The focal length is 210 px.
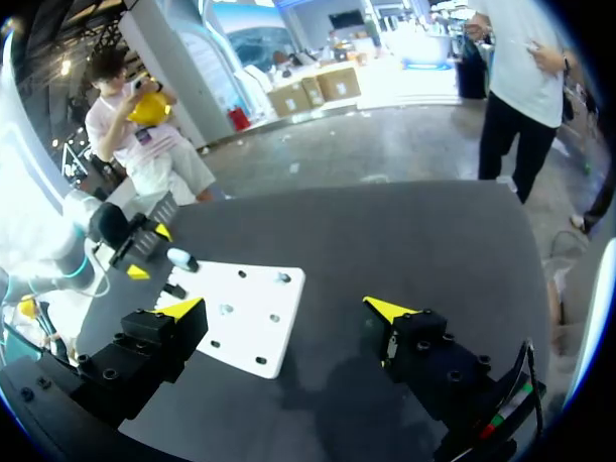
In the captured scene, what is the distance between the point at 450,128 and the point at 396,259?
7.041 feet

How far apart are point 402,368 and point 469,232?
27.5 cm

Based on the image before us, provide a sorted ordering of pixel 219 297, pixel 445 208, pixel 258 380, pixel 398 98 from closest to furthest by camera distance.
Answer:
1. pixel 258 380
2. pixel 445 208
3. pixel 219 297
4. pixel 398 98

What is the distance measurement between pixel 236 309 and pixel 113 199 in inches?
83.51

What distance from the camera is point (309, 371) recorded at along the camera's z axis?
8.30 inches

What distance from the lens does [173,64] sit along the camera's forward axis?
2.12 m

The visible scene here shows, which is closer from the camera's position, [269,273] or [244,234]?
[269,273]

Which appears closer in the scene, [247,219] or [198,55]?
[247,219]

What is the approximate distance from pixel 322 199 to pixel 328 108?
8.967ft

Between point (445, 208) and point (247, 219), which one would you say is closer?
point (445, 208)

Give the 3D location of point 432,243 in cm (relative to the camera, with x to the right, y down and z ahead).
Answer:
(17.3, 1.8, 26.1)

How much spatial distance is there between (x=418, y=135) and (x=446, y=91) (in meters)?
1.19

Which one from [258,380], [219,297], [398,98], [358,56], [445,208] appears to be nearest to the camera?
[258,380]

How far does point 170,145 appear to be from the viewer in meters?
0.88

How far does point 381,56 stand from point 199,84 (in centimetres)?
310.6

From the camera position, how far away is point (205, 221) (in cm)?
48.2

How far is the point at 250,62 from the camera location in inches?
107.58

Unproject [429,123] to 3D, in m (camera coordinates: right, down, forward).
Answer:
(1.298, -1.106, 1.763)

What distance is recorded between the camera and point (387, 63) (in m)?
2.65

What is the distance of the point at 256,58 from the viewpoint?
8.873ft

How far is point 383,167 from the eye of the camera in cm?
154.7

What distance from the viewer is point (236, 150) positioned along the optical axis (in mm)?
2857

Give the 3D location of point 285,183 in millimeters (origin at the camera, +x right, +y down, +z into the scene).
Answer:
(-192, -420, 1837)
